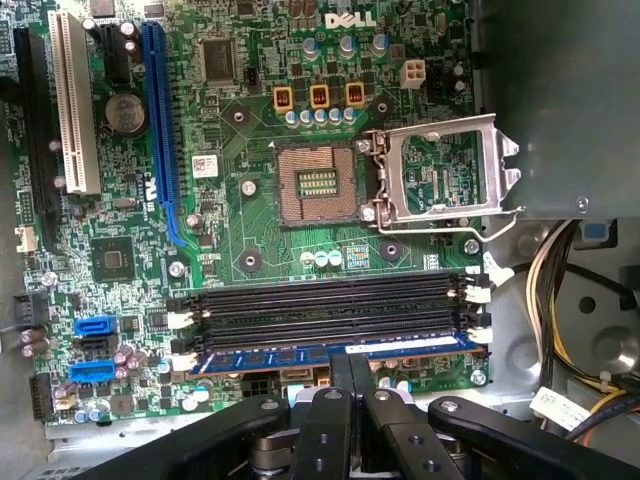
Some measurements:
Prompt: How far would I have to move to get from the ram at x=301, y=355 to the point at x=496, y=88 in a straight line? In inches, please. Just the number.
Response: 6.6

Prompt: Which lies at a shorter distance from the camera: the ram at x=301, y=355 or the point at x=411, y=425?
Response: point at x=411, y=425

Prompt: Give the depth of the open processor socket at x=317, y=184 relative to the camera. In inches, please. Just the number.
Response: 8.1

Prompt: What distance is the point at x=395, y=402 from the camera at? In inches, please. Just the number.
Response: 4.3

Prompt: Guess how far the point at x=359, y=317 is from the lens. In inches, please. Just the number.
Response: 8.1

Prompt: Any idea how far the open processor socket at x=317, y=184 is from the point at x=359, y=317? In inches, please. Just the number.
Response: 2.9

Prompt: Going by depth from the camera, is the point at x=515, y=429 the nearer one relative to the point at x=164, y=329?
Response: Yes

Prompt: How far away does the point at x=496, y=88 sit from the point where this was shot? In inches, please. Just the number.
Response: 7.9

